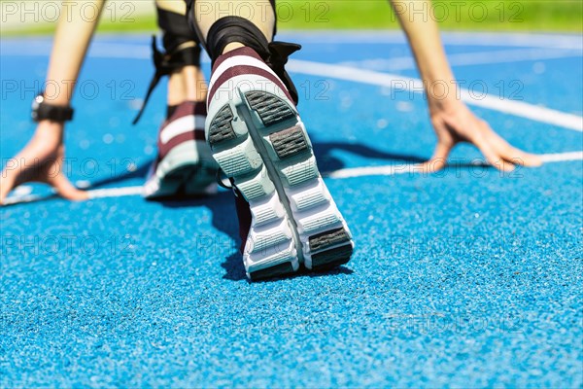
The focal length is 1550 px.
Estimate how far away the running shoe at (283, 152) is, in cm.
135.5
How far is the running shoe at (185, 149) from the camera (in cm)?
170.8
